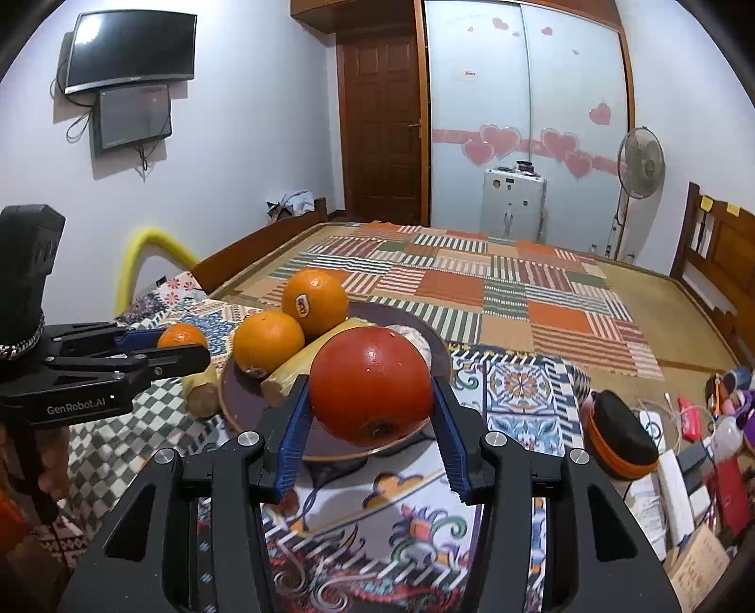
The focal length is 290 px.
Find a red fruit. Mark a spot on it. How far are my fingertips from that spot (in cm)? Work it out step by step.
Where the fingertips would meet: at (371, 393), depth ≈ 12.9 cm
Red fruit: at (371, 386), depth ≈ 9.8 cm
Ahead = object depth - fingertip depth = 9.8 - 12.9 = -3.1 cm
Right of the fingertips ≈ 0.0 cm
Down from the fingertips ≈ -1.2 cm
Distance = √(ahead² + right² + down²) = √((-3.1)² + 0.0² + (-1.2)²) = 3.3 cm
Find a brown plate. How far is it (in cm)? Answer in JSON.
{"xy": [242, 401], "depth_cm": 21.1}
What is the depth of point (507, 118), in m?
1.466
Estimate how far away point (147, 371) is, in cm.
12.1
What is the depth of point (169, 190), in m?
1.107
